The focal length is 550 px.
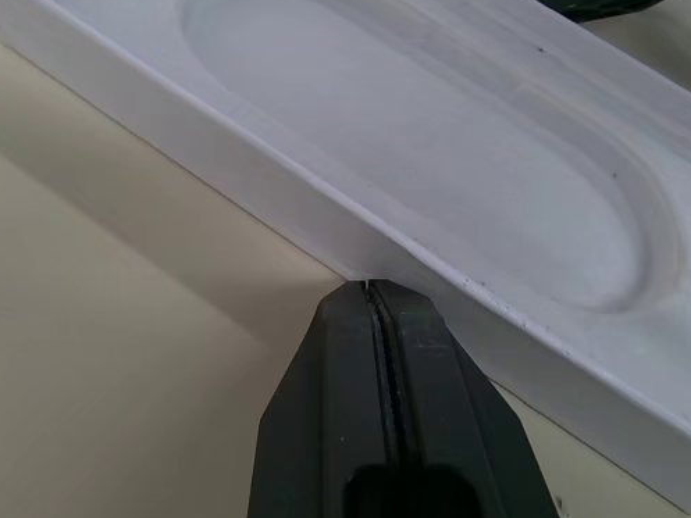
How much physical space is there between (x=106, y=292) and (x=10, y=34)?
0.197 feet

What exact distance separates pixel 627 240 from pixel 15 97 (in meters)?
0.139

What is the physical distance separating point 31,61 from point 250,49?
0.158 feet

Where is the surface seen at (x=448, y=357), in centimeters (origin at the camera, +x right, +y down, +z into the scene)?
(1.3, 1.2, 6.9)

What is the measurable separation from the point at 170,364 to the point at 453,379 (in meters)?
0.048

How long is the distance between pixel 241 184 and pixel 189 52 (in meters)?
0.038

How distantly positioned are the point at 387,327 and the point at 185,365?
1.45 inches

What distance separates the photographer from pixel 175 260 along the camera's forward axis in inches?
3.85

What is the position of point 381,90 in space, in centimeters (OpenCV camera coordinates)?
(0.9, -4.2, 13.5)

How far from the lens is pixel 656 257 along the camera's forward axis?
0.424ft

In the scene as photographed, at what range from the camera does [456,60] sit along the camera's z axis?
0.471 feet

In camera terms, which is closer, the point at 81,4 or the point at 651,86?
the point at 81,4

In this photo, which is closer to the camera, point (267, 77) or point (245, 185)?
point (245, 185)

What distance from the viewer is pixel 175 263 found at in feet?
0.320

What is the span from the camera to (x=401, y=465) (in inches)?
2.30

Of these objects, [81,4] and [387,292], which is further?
[81,4]

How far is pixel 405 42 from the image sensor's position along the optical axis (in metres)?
0.144

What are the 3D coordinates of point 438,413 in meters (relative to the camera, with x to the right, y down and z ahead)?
(0.010, 0.017, 0.062)

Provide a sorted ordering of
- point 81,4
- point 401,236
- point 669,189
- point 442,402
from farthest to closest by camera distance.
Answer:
1. point 669,189
2. point 81,4
3. point 401,236
4. point 442,402

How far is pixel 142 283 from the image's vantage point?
0.309ft

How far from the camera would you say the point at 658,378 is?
10.4 cm

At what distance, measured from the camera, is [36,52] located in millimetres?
105

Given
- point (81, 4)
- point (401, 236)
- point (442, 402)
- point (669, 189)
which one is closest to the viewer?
point (442, 402)
